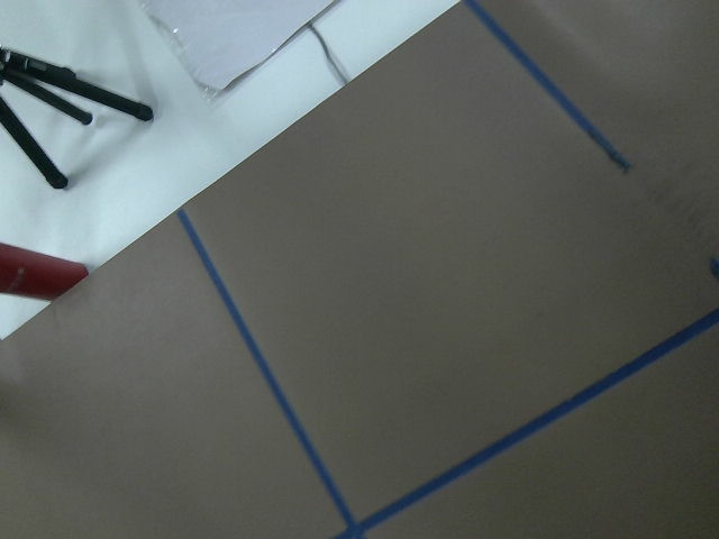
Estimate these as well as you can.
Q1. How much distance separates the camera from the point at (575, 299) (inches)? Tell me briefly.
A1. 17.5 inches or so.

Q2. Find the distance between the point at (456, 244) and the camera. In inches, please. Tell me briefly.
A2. Approximately 18.6 inches.

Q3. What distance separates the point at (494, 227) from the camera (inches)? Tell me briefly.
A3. I'd estimate 18.4 inches.

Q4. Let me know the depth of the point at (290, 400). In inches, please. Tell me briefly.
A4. That's 19.0 inches.

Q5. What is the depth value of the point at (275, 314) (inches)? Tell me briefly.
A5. The point at (275, 314) sits about 19.6 inches away.

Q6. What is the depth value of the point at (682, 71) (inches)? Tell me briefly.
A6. Looks like 17.8 inches.

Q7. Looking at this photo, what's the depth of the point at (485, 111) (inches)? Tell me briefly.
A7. It's 19.1 inches away.

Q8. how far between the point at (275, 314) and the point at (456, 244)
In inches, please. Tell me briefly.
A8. About 7.2 inches apart.

